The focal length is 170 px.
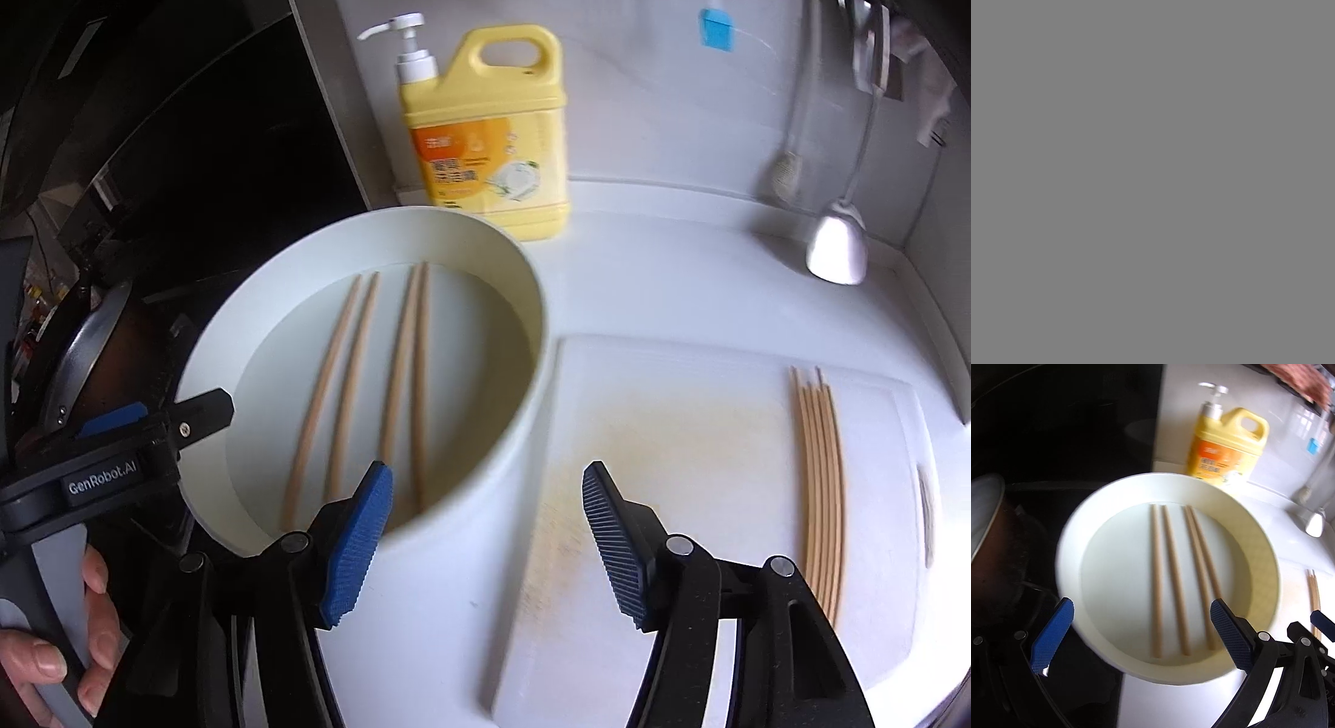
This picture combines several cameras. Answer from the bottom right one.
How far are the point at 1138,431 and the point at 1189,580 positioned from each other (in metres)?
0.255

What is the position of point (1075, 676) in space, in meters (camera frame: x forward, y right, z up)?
(0.159, -0.097, -0.168)

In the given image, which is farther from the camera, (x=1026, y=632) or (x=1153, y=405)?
(x=1153, y=405)

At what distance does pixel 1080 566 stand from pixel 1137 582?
0.081 meters

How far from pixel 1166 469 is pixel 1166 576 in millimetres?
275

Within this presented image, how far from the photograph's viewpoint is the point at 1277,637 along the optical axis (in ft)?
0.661

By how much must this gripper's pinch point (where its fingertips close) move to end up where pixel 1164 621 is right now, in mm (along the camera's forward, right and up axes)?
(66, 23, -52)

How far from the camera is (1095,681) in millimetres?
159

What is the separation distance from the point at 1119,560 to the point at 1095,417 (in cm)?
24.5

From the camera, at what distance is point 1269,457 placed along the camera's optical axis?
1.035ft

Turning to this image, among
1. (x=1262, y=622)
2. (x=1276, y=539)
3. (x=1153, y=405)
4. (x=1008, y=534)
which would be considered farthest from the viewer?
(x=1276, y=539)

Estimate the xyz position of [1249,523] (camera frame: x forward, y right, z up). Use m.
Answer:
(0.249, 0.158, 0.038)

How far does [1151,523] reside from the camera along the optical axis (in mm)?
274

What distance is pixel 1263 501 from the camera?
0.415 m

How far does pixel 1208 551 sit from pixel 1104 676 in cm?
23.1

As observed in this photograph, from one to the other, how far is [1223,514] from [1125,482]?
17.6cm

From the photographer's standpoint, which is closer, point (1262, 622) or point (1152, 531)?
point (1262, 622)

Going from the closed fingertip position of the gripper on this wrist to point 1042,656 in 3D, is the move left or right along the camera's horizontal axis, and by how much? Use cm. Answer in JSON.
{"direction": "left", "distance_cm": 4.3}

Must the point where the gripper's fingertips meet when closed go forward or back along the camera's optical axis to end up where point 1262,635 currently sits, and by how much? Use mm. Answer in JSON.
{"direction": "back", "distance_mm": 64}

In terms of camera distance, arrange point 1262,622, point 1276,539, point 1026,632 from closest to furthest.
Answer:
point 1026,632 < point 1262,622 < point 1276,539

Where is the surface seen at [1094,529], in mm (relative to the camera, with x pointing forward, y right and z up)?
(247, -89, 25)

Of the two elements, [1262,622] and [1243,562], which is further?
[1243,562]

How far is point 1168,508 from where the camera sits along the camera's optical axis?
0.296 m

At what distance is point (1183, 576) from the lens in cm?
23.1

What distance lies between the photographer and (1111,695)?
5.93 inches

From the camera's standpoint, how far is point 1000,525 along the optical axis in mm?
115

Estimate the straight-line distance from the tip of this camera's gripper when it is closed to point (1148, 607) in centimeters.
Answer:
8.2
